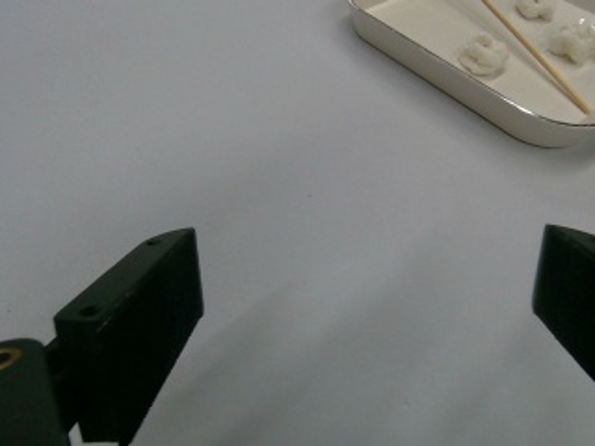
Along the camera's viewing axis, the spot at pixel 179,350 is 87 mm out.
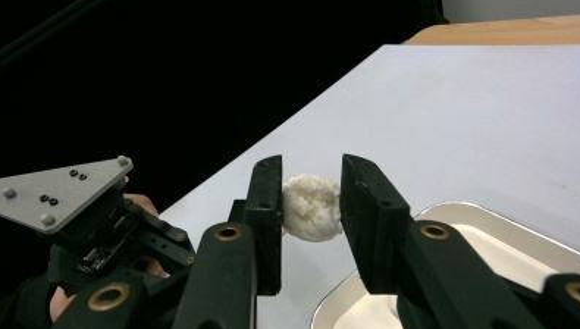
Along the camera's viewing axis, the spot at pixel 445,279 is 55 mm out.
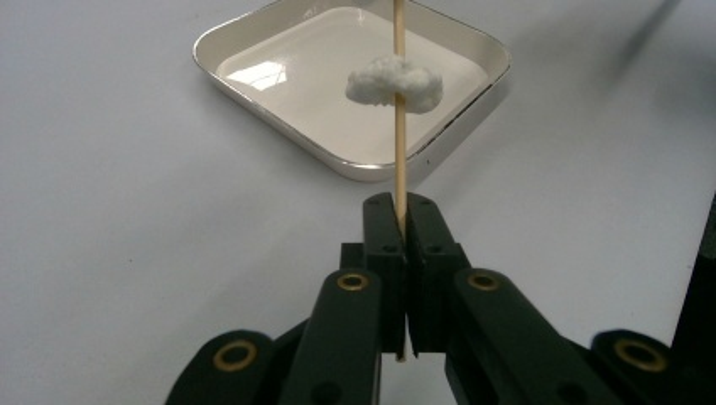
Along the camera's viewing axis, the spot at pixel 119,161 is 177 mm out.
